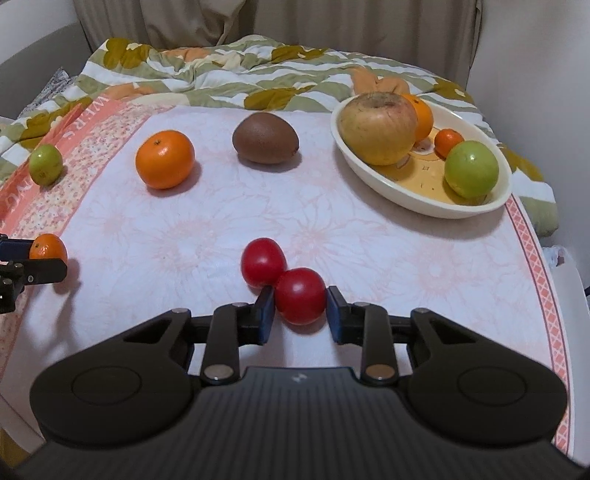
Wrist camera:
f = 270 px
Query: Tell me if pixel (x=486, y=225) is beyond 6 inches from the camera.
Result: yes
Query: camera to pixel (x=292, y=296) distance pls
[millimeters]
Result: 135 millimeters
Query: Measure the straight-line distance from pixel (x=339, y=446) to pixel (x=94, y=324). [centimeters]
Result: 20.0 centimeters
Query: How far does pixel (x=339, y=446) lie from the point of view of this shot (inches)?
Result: 1.4 inches
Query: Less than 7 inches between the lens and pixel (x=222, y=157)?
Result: no
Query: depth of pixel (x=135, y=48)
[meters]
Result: 0.802 meters
